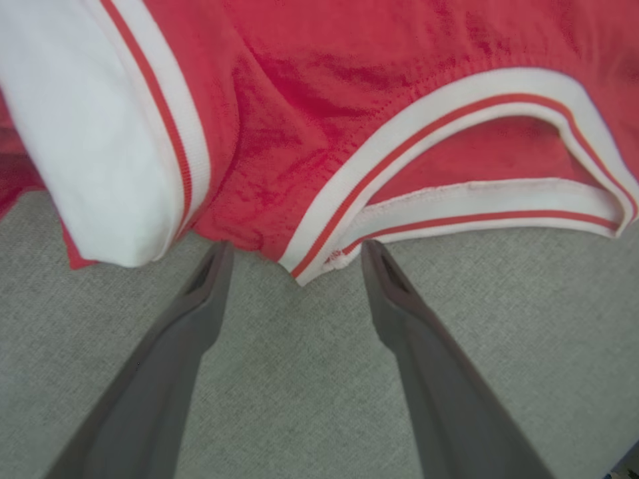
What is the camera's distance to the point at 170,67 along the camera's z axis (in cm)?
9.4

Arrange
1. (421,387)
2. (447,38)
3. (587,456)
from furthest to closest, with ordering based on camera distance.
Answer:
(587,456) → (447,38) → (421,387)

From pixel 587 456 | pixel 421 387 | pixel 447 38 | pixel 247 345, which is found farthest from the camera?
pixel 587 456

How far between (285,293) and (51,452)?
0.459ft

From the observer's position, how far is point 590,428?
0.190m

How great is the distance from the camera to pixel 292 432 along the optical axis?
0.156 metres

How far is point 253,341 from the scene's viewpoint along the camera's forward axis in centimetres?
14.8

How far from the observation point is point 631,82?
5.68 inches

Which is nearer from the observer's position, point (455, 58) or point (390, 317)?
point (390, 317)

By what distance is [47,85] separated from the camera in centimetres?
8.3

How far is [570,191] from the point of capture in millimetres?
155

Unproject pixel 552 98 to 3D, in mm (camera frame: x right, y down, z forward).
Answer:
(92, -56, 133)

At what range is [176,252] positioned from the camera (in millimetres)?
138

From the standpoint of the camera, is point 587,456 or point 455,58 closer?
point 455,58

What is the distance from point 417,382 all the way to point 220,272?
0.055 m

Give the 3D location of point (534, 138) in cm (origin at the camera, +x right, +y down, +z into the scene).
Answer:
(9.4, -4.4, 14.8)

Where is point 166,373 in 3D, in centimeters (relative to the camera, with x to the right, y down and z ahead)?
(-3.1, 2.7, 6.3)

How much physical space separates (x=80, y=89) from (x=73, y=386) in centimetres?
13.4

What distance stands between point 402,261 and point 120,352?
136 millimetres

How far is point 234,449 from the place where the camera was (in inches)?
6.01

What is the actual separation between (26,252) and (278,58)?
14.1 centimetres

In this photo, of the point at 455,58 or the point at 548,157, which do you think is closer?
the point at 455,58
